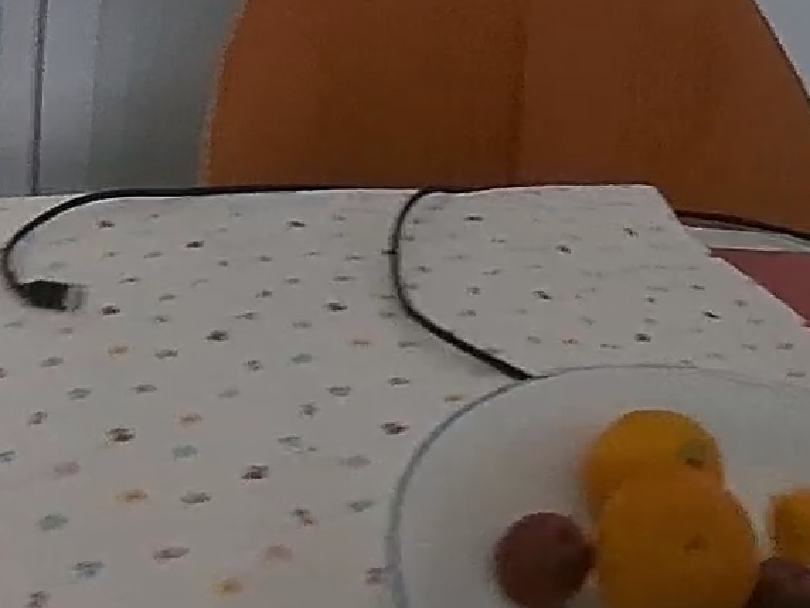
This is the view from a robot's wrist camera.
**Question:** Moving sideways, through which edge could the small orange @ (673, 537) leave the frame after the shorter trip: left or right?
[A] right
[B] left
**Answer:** [A] right

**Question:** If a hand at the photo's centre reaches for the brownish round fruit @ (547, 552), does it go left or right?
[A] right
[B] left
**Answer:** [A] right

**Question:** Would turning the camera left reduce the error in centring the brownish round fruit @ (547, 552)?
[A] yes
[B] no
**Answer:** [B] no

